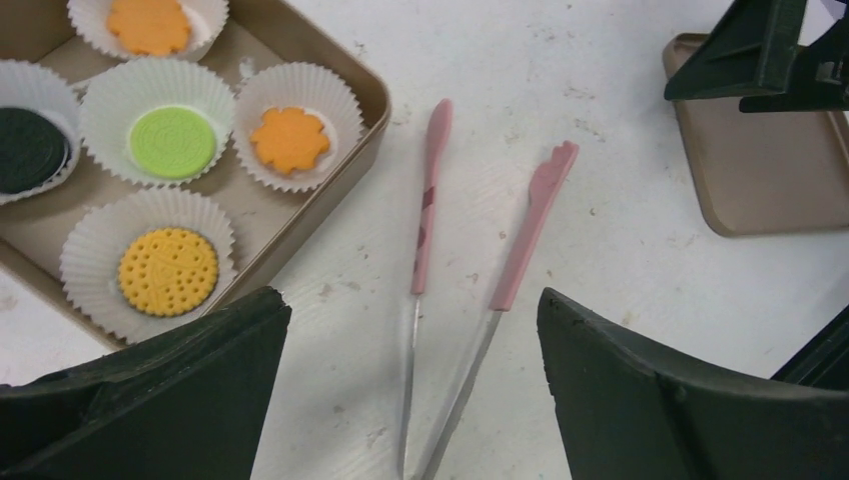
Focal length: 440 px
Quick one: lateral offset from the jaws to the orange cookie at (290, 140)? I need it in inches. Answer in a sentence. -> Measured left/right from the fingertips, the orange cookie at (290, 140) sits 3.0 in left.
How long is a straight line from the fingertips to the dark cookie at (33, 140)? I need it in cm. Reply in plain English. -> Straight-line range from the fingertips to the dark cookie at (33, 140): 22.5 cm.
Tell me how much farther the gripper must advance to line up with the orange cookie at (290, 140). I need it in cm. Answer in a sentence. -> To be level with the orange cookie at (290, 140), the gripper must still advance 13.1 cm.
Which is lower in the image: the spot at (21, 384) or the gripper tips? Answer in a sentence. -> The spot at (21, 384) is lower in the image.
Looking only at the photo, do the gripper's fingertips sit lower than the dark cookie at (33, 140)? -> Yes.
